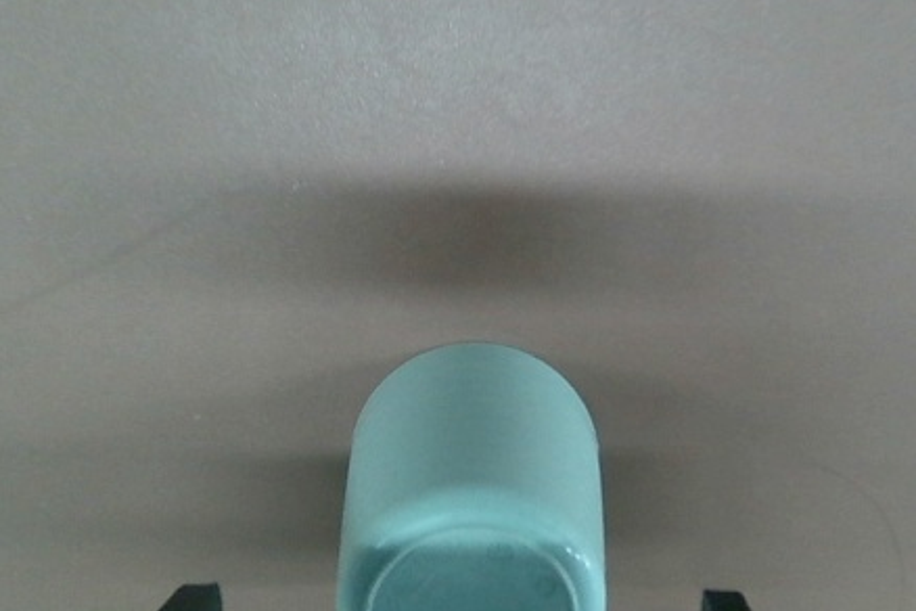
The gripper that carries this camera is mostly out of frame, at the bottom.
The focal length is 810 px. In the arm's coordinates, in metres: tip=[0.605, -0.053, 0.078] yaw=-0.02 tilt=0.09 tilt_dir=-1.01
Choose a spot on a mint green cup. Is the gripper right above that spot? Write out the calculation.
Mint green cup: pixel (469, 563)
Going straight down, the gripper lands at: (470, 607)
Error right in the picture ≈ 0.001 m
Error up in the picture ≈ 0.010 m
Picture right, in the arm's axes = (cos(yaw), sin(yaw)) = (cos(-0.02), sin(-0.02)) = (1.000, -0.020)
Picture up, in the arm's axes = (-sin(yaw), cos(yaw)) = (0.020, 1.000)
Move = error right · picture right + error up · picture up = 0.001 · (1.000, -0.020) + 0.010 · (0.020, 1.000) = (0.001, 0.010) m
Target = tip + move = (0.605, -0.053) + (0.001, 0.010) = (0.606, -0.043) m
Distance to move = √(0.001² + 0.010²) = 0.010 m
Lined up (within 0.02 m)? 0.010 < 0.02, so yes
